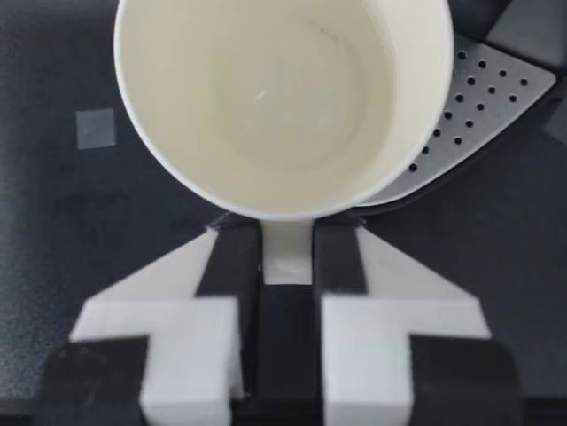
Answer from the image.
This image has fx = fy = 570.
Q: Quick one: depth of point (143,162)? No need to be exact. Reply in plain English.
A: The z-distance from the camera to point (143,162) is 27 cm.
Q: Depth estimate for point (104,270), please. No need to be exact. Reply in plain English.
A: From the viewpoint of this photo, point (104,270) is 27 cm away.
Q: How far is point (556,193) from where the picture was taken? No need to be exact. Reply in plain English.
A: Point (556,193) lies at roughly 27 cm from the camera.
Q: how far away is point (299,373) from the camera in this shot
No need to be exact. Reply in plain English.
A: The z-distance from the camera to point (299,373) is 26 cm.
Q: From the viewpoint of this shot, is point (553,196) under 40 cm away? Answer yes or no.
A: yes
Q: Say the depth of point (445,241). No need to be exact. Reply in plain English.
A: Relative to the camera, point (445,241) sits at a depth of 27 cm.
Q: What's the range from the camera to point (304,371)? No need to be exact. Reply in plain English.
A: Point (304,371) lies at roughly 26 cm from the camera.
